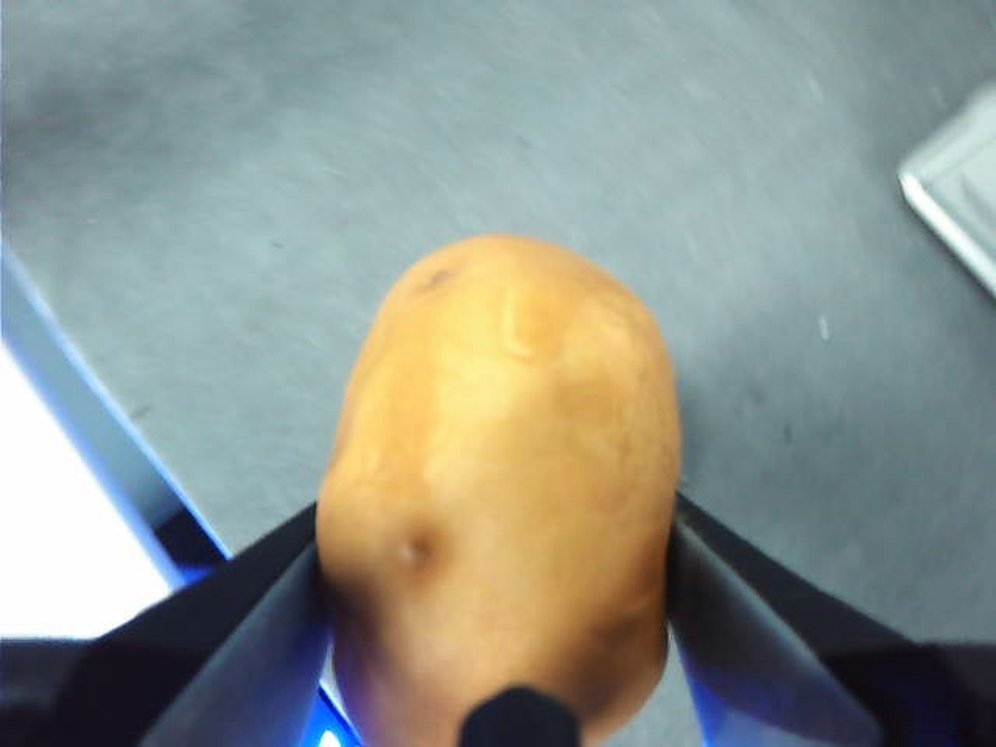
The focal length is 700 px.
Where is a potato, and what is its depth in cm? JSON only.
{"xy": [506, 483], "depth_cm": 8.9}
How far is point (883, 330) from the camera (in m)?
0.39
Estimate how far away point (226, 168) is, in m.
0.38
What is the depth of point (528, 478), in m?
0.09
